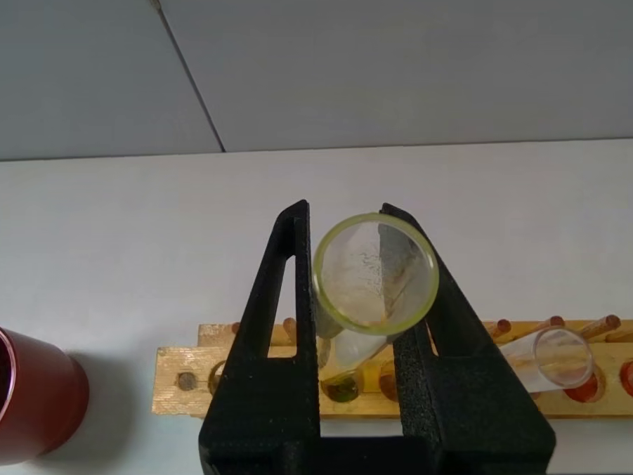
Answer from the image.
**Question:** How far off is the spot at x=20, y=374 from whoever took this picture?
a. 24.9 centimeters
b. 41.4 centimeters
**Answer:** a.

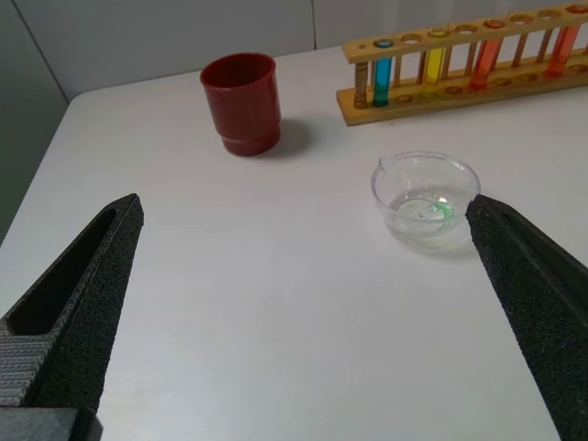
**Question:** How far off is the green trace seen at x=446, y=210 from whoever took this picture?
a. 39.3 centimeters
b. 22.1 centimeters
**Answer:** a.

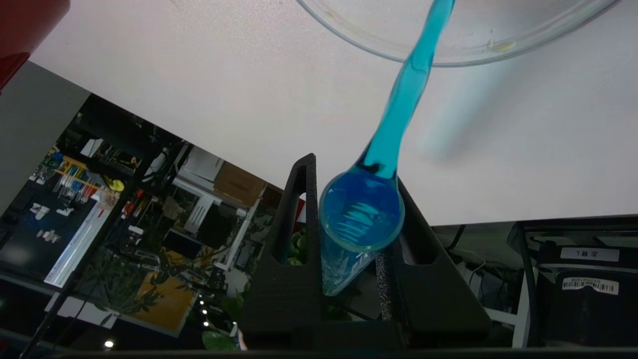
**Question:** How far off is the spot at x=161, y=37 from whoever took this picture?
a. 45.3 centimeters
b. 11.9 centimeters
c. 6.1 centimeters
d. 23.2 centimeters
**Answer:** d.

